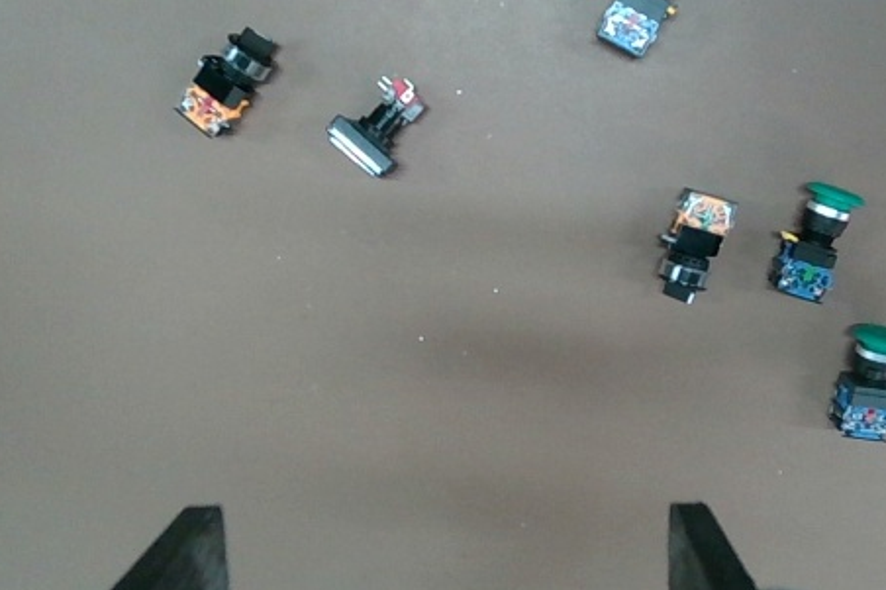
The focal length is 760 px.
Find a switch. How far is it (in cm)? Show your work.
Position in the image: (394, 122)
Edges: (351, 157), (416, 92)
Span in the image = √((416 - 351)² + (157 - 92)²) = 92 px
Physical span ≈ 6.3 cm
Distance from the camera = focal length × physical span / span in the image = 760 × 6.3 / 92 = 52.0 cm
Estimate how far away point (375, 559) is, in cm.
60.9
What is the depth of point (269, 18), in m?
0.532
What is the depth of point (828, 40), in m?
0.511
